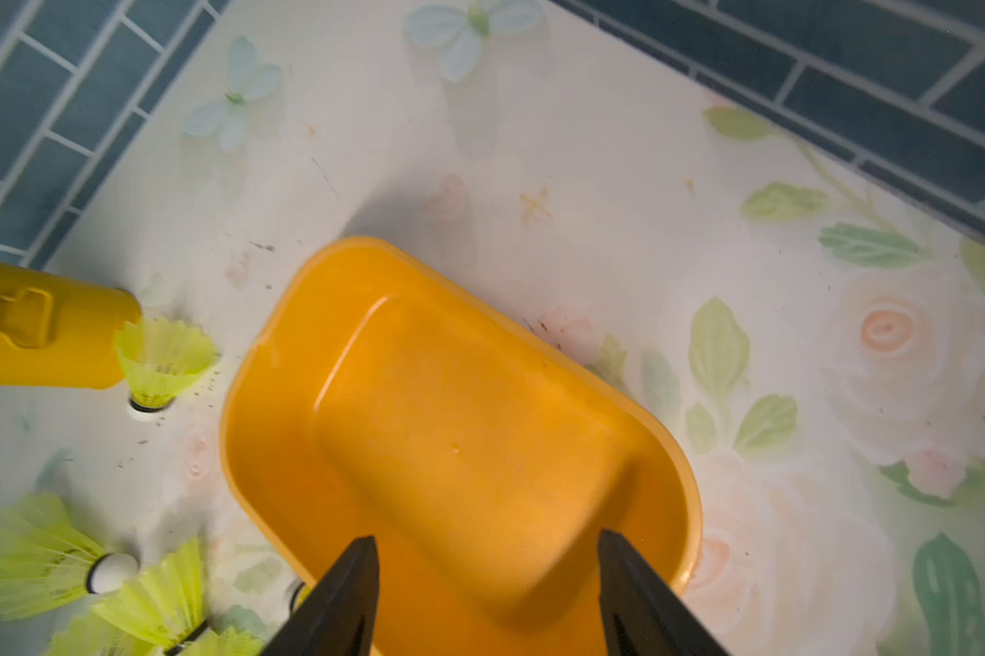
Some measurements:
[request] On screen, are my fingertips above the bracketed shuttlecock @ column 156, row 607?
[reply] yes
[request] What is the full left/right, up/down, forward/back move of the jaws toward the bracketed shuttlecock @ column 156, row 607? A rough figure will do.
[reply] left: 23 cm, down: 19 cm and forward: 9 cm
